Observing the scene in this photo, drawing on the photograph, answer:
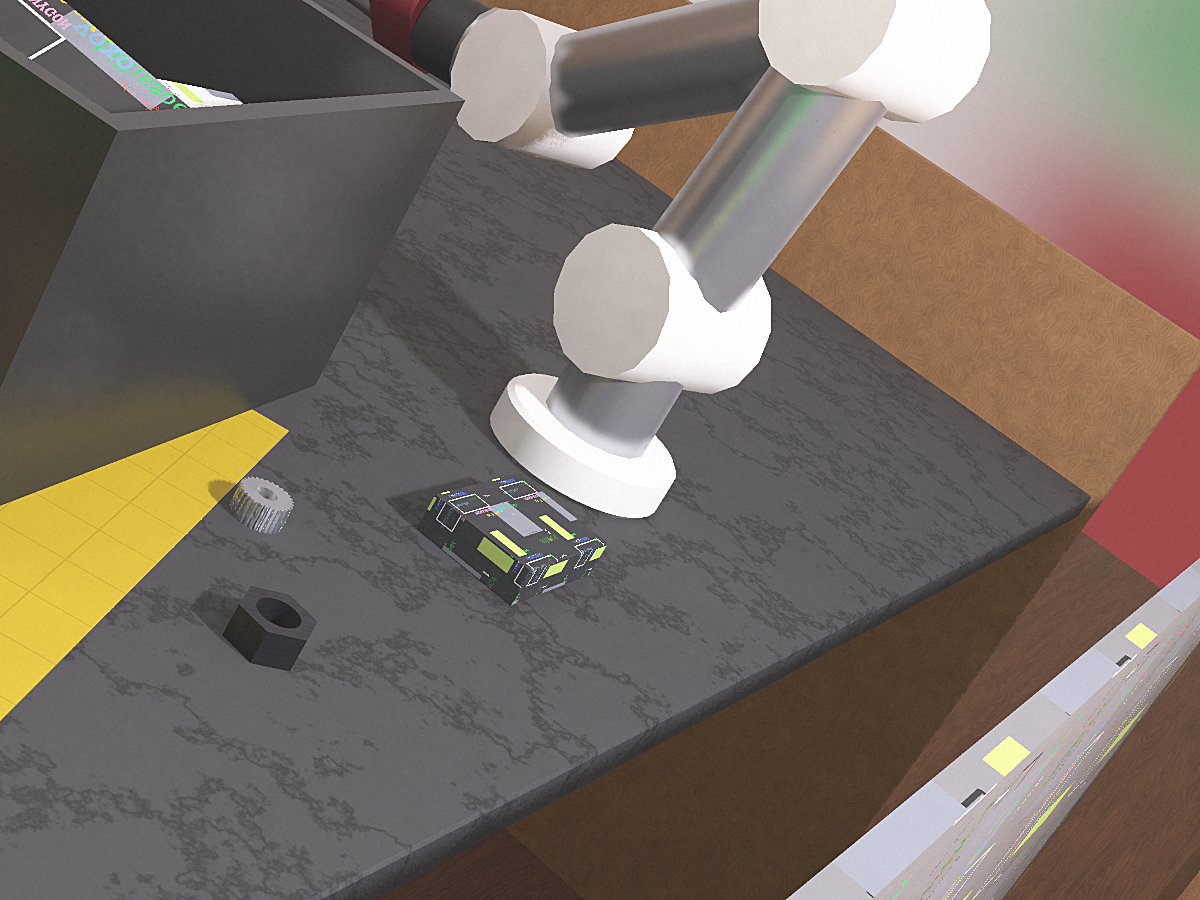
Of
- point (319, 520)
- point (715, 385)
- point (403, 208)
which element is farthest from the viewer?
point (715, 385)

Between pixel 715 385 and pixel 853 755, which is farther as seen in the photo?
pixel 853 755

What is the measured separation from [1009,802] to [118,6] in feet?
2.479

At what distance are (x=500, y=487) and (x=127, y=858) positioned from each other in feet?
1.573

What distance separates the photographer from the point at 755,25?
127.0 centimetres

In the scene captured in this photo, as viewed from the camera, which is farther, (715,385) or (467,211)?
(467,211)

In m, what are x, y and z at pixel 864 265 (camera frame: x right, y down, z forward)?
(0.306, -0.213, 2.180)

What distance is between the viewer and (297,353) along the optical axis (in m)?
1.197

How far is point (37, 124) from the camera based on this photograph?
0.832 metres

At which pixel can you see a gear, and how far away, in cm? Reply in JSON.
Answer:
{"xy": [261, 505], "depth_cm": 104.8}

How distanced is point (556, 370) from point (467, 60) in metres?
0.259

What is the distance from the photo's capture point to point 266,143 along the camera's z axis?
96.5 cm

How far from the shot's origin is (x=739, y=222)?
126.1cm

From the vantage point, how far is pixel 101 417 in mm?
988

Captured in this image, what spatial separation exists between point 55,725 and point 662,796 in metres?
1.615

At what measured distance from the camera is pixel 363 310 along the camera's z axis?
1.432 meters

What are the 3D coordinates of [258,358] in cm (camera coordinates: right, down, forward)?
(-20.7, -5.5, 114.1)

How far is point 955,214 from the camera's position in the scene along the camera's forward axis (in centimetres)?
212.5
